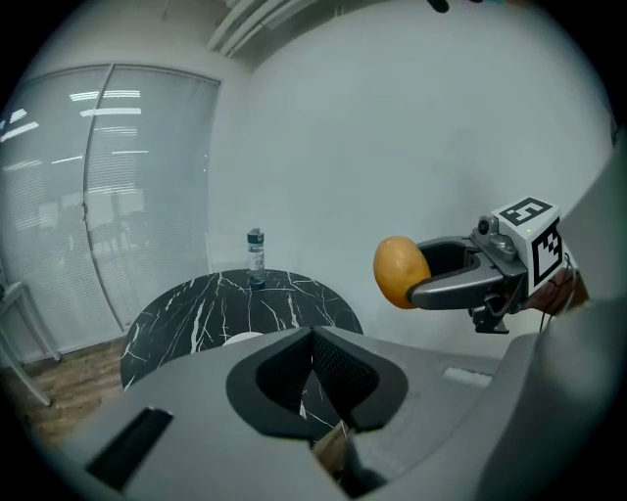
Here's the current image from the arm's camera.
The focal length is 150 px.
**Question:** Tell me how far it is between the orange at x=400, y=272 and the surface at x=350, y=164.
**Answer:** Approximately 65.4 centimetres

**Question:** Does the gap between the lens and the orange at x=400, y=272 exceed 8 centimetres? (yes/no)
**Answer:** Yes

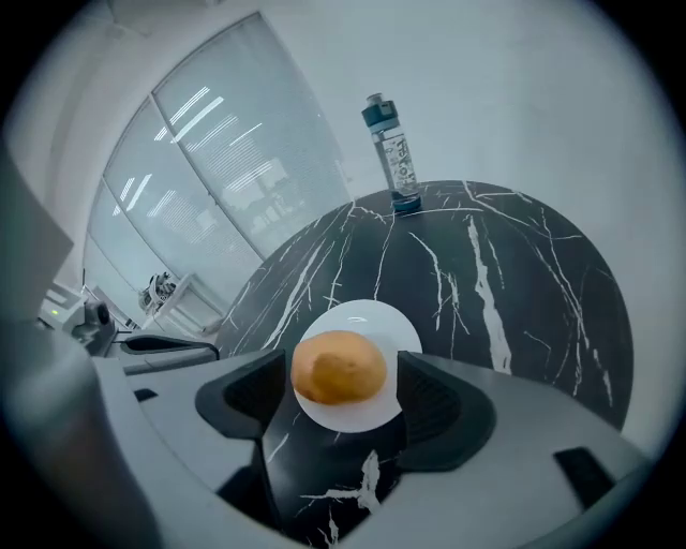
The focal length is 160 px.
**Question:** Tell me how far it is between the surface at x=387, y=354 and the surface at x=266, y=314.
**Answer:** Approximately 25.5 centimetres

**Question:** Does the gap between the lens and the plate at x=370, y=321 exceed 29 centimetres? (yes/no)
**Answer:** No

